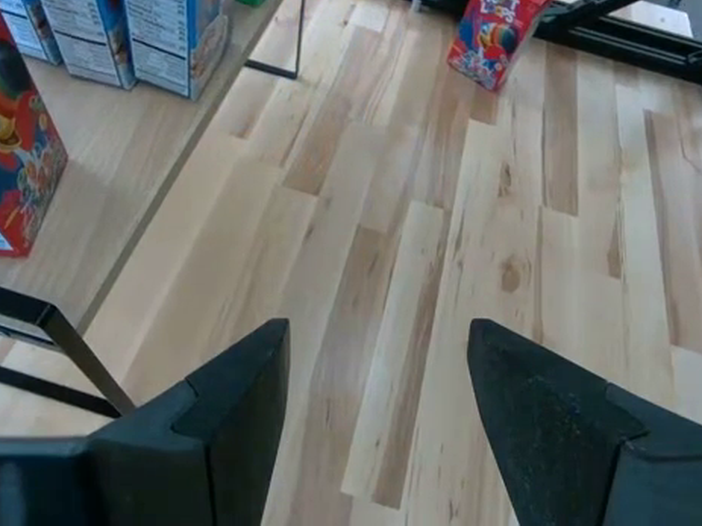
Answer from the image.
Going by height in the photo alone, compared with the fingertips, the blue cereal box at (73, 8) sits higher.
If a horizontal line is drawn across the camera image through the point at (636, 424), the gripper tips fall above it.
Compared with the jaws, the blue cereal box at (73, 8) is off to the left.
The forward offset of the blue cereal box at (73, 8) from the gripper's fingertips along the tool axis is 8.2 inches.
